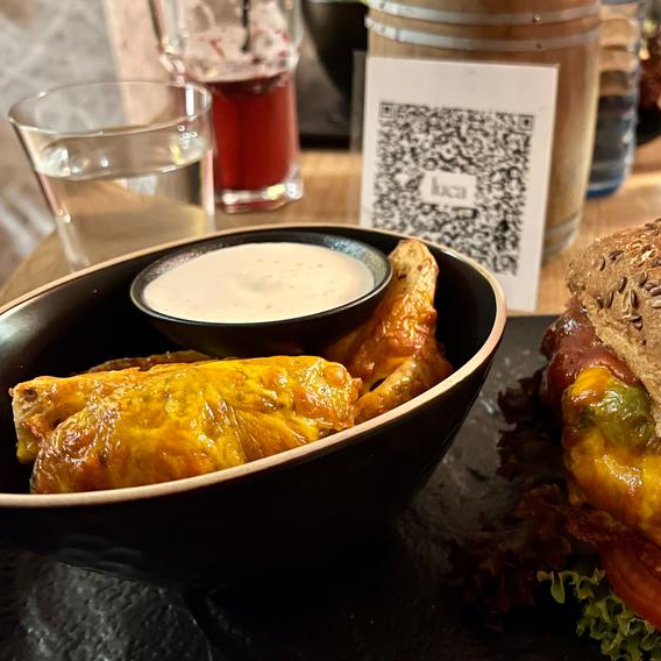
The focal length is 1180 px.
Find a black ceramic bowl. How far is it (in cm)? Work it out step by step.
Location: (267, 331)
Edge pixels: (143, 312), (385, 291)
Apparent size = sqrt((385 - 143)**2 + (312 - 291)**2) = 243 px
True size ~ 7.6 cm
Depth = focal length * true size / apparent size = 1180 * 7.6 / 243 = 36.9 cm
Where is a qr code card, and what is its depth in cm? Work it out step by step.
Location: (461, 160)
Edge pixels: (405, 59), (535, 306)
Apparent size = sqrt((535 - 405)**2 + (306 - 59)**2) = 279 px
True size ~ 12.7 cm
Depth = focal length * true size / apparent size = 1180 * 12.7 / 279 = 53.7 cm
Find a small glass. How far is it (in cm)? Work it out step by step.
Location: (120, 164)
Edge pixels: (8, 118), (211, 194)
Apparent size = sqrt((211 - 8)**2 + (194 - 118)**2) = 217 px
True size ~ 10.0 cm
Depth = focal length * true size / apparent size = 1180 * 10.0 / 217 = 54.4 cm
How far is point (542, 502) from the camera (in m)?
0.369
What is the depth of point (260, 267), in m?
0.400
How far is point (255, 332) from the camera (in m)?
0.363
